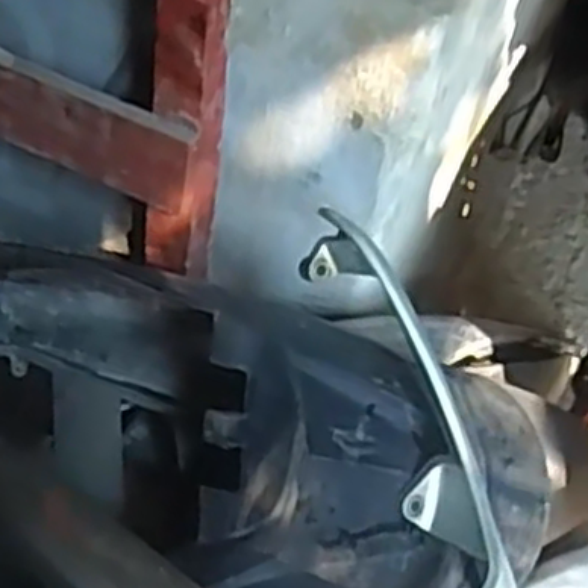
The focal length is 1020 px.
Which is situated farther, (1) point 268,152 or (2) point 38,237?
(2) point 38,237

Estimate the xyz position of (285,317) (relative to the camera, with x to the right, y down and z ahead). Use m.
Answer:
(-0.007, 0.019, 0.822)

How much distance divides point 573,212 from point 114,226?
618 mm

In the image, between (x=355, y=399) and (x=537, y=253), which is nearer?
(x=355, y=399)

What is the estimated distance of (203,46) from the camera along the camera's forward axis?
85.0 centimetres

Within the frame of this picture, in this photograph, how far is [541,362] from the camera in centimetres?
111.8

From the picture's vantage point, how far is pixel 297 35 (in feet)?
2.829

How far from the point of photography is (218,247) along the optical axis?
107.0cm

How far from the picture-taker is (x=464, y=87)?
995 millimetres

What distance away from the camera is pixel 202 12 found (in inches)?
32.29

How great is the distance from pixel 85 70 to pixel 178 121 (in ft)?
0.568

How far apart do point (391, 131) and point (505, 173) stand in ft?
1.718

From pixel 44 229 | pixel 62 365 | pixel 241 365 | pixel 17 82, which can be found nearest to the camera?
pixel 241 365

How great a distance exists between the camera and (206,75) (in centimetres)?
87.4

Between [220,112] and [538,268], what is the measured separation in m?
0.527

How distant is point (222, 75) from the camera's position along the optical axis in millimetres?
904

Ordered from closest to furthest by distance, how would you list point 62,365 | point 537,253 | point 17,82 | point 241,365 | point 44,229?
point 241,365
point 62,365
point 17,82
point 44,229
point 537,253

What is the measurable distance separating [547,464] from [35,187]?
24.17 inches

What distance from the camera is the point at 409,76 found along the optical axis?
2.761ft

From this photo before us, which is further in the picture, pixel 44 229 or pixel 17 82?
pixel 44 229

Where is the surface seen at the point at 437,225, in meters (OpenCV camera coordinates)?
(0.169, -0.081, 1.218)

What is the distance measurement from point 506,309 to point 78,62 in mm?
570

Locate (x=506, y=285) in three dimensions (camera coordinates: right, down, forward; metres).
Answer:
(0.258, -0.010, 1.254)
